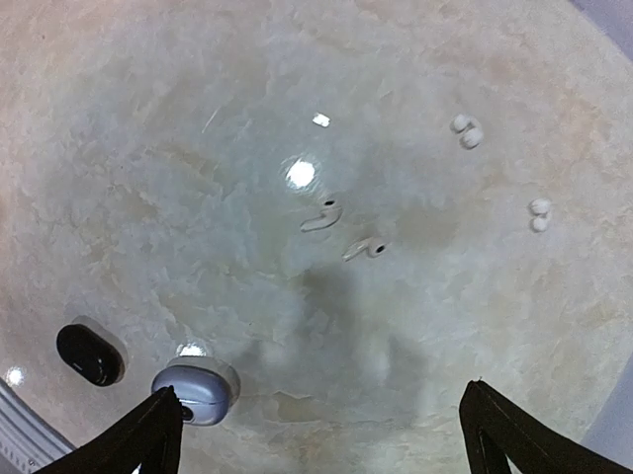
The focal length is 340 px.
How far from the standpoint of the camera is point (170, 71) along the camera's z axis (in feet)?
0.788

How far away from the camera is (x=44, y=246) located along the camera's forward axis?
0.240 m

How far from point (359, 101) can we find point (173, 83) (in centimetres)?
15.2

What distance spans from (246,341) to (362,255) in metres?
0.109

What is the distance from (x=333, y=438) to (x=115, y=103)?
1.124 feet

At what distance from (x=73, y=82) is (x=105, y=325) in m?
0.227

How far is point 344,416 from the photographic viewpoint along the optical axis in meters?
0.249

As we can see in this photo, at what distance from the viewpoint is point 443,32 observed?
0.244m

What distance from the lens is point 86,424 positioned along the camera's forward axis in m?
0.244

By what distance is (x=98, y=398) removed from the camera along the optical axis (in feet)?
0.801

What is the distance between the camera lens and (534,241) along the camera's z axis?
249 millimetres

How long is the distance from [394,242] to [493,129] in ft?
0.424

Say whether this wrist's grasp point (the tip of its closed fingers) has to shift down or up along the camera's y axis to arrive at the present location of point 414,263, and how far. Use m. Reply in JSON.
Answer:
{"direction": "up", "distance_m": 0.032}

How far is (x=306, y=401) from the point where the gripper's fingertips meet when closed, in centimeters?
17.5

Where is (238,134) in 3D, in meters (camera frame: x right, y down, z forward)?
(-0.060, -0.076, 0.243)

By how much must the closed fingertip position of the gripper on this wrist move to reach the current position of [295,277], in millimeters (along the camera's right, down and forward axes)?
(-18, -22, 153)

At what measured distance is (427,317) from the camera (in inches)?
9.78

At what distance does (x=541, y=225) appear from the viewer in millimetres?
247

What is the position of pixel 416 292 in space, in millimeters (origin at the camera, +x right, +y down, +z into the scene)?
(75, 44, 248)

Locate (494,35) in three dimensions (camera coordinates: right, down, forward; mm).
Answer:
(163, -186, 245)

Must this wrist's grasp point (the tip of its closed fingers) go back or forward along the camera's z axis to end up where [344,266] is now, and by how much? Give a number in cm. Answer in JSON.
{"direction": "forward", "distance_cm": 15.3}

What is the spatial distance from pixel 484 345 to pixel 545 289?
76 mm
